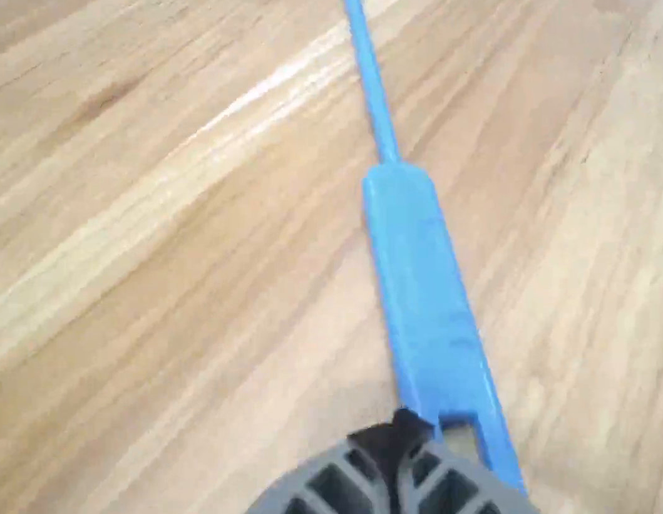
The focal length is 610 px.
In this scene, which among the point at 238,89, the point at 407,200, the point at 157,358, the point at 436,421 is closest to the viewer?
the point at 436,421

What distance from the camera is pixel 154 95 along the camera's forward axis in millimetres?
211

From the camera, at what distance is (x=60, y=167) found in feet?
0.609

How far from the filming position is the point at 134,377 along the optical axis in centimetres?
13.8

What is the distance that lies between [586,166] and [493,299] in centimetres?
6.9

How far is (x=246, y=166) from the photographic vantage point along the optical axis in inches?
7.37

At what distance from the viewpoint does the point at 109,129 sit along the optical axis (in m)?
0.198

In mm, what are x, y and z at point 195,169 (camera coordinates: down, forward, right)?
(-27, 186, -41)

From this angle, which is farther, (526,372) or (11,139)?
(11,139)

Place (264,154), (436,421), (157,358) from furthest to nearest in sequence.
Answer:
1. (264,154)
2. (157,358)
3. (436,421)

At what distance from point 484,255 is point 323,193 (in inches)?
1.99

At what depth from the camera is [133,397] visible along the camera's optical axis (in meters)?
0.135

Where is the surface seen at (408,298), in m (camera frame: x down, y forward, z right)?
(0.009, 0.145, 0.018)

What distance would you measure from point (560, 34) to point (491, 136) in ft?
0.286

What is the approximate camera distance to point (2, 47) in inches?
9.12

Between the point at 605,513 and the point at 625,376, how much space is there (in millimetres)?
36

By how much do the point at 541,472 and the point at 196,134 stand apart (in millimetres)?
143

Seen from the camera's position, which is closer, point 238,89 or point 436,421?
point 436,421

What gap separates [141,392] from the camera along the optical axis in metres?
0.136

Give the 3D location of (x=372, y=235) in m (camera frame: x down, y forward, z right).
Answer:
(-0.006, 0.164, 0.010)

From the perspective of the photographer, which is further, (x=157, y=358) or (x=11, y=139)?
(x=11, y=139)

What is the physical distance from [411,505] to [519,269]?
89 mm

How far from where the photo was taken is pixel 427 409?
123 mm
